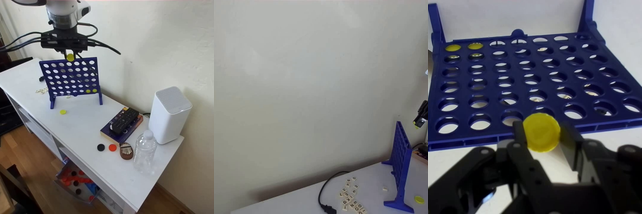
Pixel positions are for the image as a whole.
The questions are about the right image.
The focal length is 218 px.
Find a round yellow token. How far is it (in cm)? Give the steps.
Pixel: (541, 132)
Endpoints: (539, 113), (546, 151)
Apparent size = √((546 - 539)² + (151 - 113)²) = 39 px
Physical size ≈ 3.0 cm
Distance from the camera = focal length · physical size / apparent size = 218 · 3.0 / 39 = 16.8 cm
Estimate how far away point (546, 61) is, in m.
0.30
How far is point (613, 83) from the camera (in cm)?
26.5
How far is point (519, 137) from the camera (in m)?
0.14
